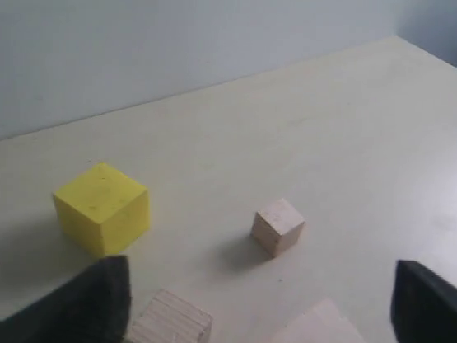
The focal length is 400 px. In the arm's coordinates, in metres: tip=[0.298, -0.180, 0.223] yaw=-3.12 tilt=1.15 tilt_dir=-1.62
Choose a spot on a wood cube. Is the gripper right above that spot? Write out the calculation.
Wood cube: at (165, 342)
Spot straight below the gripper: below the image
Gap right in the image ≈ -0.039 m
Gap up in the image ≈ 0.066 m
Image right, in the arm's axes = (cos(yaw), sin(yaw)) = (cos(-3.12), sin(-3.12)) = (-1.000, -0.022)
Image up, in the arm's axes = (-sin(yaw), cos(yaw)) = (0.022, -1.000)
Move = gap right * image right + gap up * image up = -0.039 * (-1.000, -0.022) + 0.066 * (0.022, -1.000) = (0.040, -0.065) m
New position = tip + move = (0.298, -0.180) + (0.040, -0.065) = (0.338, -0.245) m
Distance to move = sqrt(0.040^2 + (-0.065)^2) = 0.076 m
Lined up (within 0.02 m)? 0.076 >= 0.02, so no
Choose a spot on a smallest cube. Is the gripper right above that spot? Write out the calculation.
Smallest cube: at (278, 224)
Spot straight below the gripper: below the image
Gap right in the image ≈ 0.053 m
Gap up in the image ≈ 0.201 m
Image right, in the arm's axes = (cos(yaw), sin(yaw)) = (cos(-3.12), sin(-3.12)) = (-1.000, -0.022)
Image up, in the arm's axes = (-sin(yaw), cos(yaw)) = (0.022, -1.000)
Move = gap right * image right + gap up * image up = 0.053 * (-1.000, -0.022) + 0.201 * (0.022, -1.000) = (-0.049, -0.202) m
New position = tip + move = (0.298, -0.180) + (-0.049, -0.202) = (0.249, -0.382) m
Distance to move = sqrt((-0.049)^2 + (-0.202)^2) = 0.208 m
Lined up (within 0.02 m)? 0.208 >= 0.02, so no
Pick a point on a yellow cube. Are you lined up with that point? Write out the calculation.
Yellow cube: at (101, 208)
Spot straight below the gripper: below the image
Gap right in the image ≈ -0.115 m
Gap up in the image ≈ 0.179 m
Image right, in the arm's axes = (cos(yaw), sin(yaw)) = (cos(-3.12), sin(-3.12)) = (-1.000, -0.022)
Image up, in the arm's axes = (-sin(yaw), cos(yaw)) = (0.022, -1.000)
Move = gap right * image right + gap up * image up = -0.115 * (-1.000, -0.022) + 0.179 * (0.022, -1.000) = (0.119, -0.176) m
New position = tip + move = (0.298, -0.180) + (0.119, -0.176) = (0.417, -0.356) m
Distance to move = sqrt(0.119^2 + (-0.176)^2) = 0.212 m
Lined up (within 0.02 m)? 0.212 >= 0.02, so no
